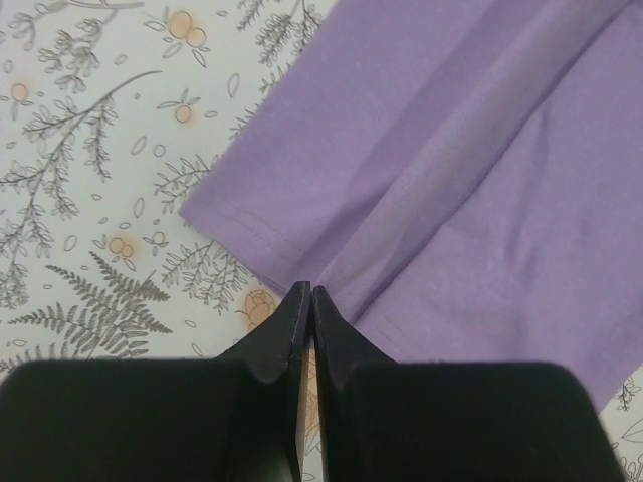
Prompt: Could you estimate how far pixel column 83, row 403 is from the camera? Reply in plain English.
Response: Estimated at 3.1 cm.

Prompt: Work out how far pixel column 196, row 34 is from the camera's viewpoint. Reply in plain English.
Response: It's 19.1 cm away.

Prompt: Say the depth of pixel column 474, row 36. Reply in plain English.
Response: The depth is 17.6 cm.

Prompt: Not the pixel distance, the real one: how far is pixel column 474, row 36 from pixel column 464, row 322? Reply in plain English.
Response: My estimate is 13.3 cm.

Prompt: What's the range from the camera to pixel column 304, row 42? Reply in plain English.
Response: It's about 18.6 cm away.

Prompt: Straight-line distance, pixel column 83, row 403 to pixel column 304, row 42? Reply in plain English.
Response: My estimate is 19.0 cm.

